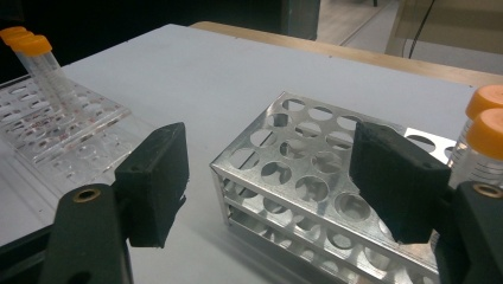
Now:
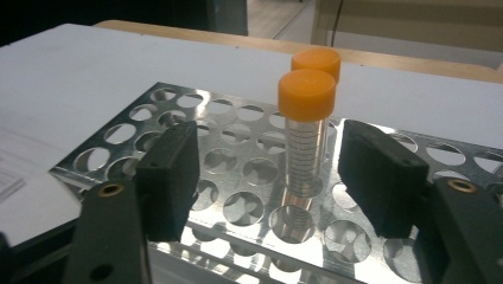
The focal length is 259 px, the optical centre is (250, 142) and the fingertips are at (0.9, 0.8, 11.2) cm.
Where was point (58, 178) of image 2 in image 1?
[216, 171]
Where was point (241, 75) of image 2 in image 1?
[337, 85]
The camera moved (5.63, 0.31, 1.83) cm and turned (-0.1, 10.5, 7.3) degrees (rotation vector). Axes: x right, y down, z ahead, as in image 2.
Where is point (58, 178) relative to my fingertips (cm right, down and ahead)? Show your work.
Match in image 1: (216, 171)
Lens distortion: small
Without the rotation = (216, 171) rotated by (0.1, -10.5, -7.3) degrees = (170, 179)
Disparity in x = 170 - 58 = 112 px
Pixels from centre = 170 - 250 = -80 px
Depth = (focal length * move right - pixels from centre * move ahead) / disparity = (259 * 5.63 - (-80) * 1.83) / 112 = (1458.17 - (-146.4)) / 112 = 1604.57 / 112 = 14.3 cm
Right of the camera = (x - centre x) * depth / focal length = (58 - 250) * 14.3 / 259 = -10.6 cm
Down from the camera = (y - centre y) * depth / focal length = (178 - 142) * 14.3 / 259 = 2.0 cm
From the fingertips = (right, down, depth) - fingertips = (-10.6, 2.0, 14.3) - (0.9, 0.8, 11.2) = (-11.5, 1.2, 3.1) cm
Would the fingertips close on that exact spot? no
